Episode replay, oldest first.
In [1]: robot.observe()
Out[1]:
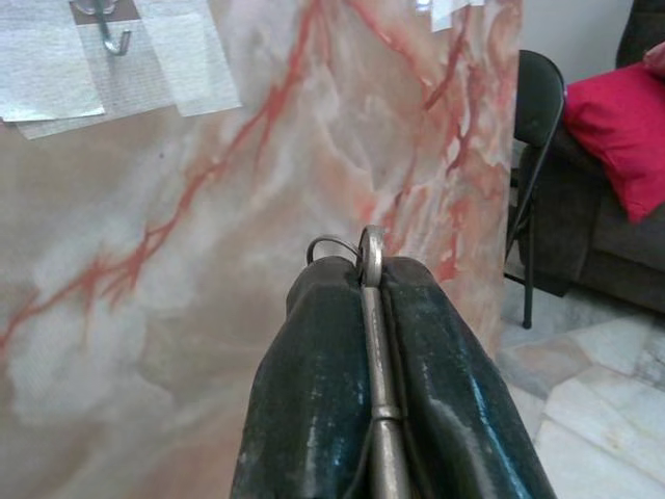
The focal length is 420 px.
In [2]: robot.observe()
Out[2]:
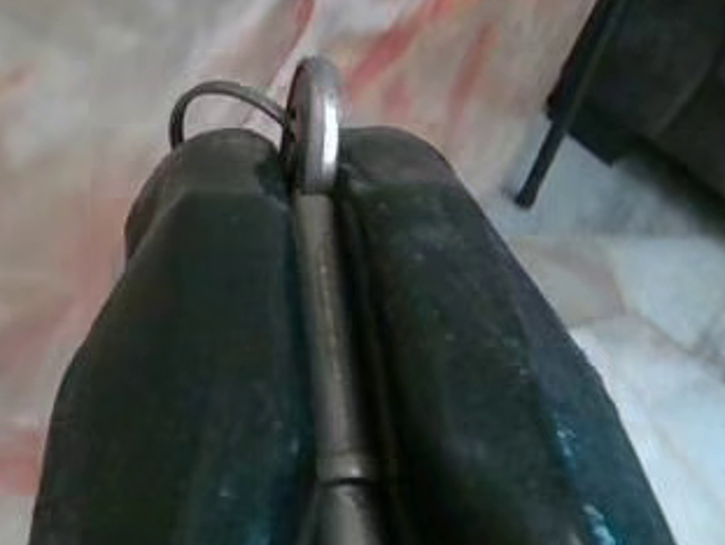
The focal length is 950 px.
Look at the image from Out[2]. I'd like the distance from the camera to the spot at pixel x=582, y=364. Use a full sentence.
Looking through the camera, the spot at pixel x=582, y=364 is about 0.066 metres away.
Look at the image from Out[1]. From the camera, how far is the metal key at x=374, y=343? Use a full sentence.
The distance from the camera to the metal key at x=374, y=343 is 0.068 metres.
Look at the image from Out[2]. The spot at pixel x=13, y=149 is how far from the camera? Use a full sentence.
The spot at pixel x=13, y=149 appears at a camera distance of 0.209 metres.
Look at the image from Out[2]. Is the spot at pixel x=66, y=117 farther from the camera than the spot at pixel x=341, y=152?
Yes.
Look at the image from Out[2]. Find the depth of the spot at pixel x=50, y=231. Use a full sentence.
The spot at pixel x=50, y=231 sits 0.244 metres from the camera.
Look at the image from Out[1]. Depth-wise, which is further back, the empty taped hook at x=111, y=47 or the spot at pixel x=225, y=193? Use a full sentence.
Between the empty taped hook at x=111, y=47 and the spot at pixel x=225, y=193, the object deeper in the scene is the spot at pixel x=225, y=193.
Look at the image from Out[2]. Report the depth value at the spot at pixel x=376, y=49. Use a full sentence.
The picture puts the spot at pixel x=376, y=49 at a depth of 0.350 metres.
